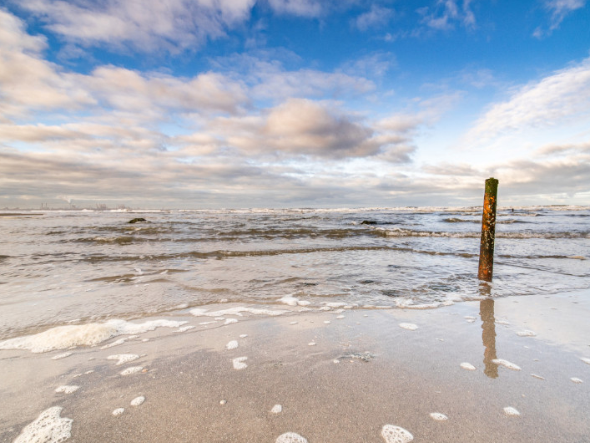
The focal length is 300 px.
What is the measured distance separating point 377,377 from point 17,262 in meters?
10.7

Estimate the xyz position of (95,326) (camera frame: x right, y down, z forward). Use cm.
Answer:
(-239, 129, 399)

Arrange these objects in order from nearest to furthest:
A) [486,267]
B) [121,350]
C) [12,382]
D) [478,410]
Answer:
[478,410] < [12,382] < [121,350] < [486,267]

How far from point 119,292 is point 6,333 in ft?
5.98

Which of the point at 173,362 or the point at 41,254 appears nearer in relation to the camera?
the point at 173,362

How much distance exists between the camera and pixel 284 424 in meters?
2.04

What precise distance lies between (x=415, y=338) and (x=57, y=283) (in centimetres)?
702

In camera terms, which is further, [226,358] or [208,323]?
[208,323]

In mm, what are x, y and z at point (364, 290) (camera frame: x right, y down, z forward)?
(1343, 1316, 5536)

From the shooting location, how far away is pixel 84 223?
27.2 meters

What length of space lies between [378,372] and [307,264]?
18.7 ft

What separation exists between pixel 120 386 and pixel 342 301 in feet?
10.5

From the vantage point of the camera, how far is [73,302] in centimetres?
539

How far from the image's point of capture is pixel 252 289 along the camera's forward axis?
5.86m

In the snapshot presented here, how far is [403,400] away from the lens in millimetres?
2165

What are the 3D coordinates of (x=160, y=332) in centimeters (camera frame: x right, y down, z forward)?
(-163, 139, 396)

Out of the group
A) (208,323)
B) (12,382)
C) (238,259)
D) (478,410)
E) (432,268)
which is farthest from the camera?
(238,259)

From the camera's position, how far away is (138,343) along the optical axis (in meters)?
3.65

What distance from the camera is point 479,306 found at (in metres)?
4.40

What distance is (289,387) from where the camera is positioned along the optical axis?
250 cm

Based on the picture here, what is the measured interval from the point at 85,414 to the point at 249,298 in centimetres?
302

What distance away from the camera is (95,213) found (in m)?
59.6

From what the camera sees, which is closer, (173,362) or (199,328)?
(173,362)
